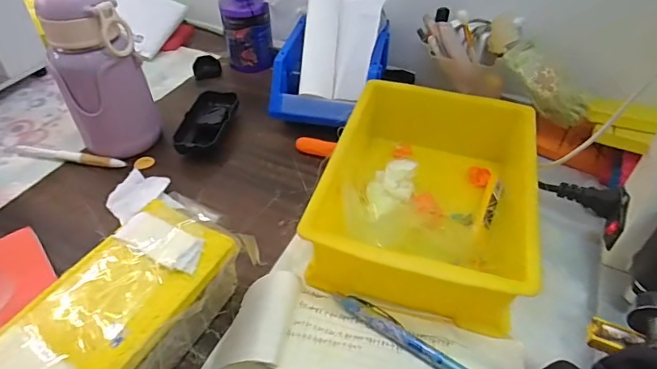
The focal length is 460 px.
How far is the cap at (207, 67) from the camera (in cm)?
66.2
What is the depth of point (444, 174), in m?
0.393
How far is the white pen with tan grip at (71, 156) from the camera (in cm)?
52.0
